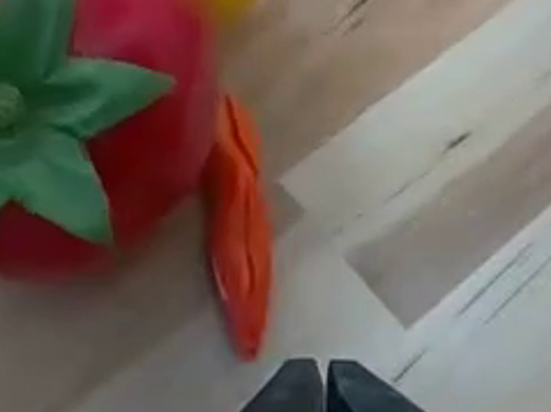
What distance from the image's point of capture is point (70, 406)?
14.6 centimetres

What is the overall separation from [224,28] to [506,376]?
0.101 m

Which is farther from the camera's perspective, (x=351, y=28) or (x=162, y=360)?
(x=351, y=28)

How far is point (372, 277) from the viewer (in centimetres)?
16.2

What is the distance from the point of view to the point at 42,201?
0.105 metres

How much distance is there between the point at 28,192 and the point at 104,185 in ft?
0.044

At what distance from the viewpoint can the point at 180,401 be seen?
0.488ft

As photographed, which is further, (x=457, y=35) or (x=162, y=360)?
(x=457, y=35)

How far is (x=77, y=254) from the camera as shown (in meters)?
0.120

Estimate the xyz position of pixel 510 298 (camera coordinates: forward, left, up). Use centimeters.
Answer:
(16.3, -5.1, -2.0)

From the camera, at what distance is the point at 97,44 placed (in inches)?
4.35

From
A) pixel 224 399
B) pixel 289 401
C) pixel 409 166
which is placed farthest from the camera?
pixel 409 166

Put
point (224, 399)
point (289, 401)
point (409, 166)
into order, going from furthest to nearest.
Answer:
1. point (409, 166)
2. point (224, 399)
3. point (289, 401)

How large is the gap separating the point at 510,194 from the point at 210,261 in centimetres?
7.0

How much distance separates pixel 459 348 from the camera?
158mm

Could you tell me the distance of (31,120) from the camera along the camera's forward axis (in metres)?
0.106

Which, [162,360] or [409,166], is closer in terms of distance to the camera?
[162,360]

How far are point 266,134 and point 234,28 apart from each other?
0.028m

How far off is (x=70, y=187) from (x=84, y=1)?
0.090 ft

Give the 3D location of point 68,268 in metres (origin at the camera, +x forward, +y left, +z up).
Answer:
(0.123, 0.034, -0.010)

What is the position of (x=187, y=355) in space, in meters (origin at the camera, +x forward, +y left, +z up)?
(0.152, 0.018, -0.031)

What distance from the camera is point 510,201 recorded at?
0.561ft

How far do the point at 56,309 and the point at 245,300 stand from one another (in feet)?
0.129
